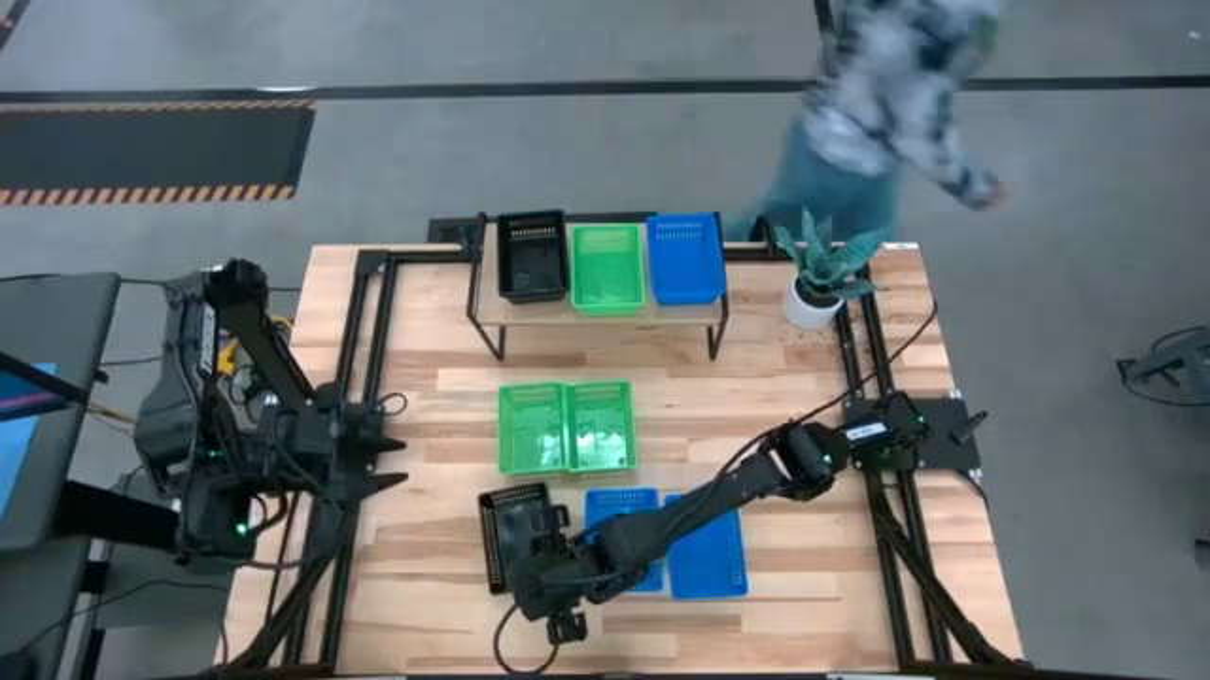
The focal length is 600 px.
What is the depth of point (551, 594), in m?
0.684
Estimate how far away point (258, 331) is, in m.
0.791
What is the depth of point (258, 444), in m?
0.633
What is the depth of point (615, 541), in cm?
69.3
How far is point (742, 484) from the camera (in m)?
0.692
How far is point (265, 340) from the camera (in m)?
0.801
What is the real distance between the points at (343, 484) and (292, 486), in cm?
5.1
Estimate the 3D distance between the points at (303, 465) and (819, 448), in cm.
58.2
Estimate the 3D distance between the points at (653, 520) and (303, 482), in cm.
38.2
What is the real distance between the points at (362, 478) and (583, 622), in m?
0.365
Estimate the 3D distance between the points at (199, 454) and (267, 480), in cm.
7.0
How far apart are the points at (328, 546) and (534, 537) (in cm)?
30.7
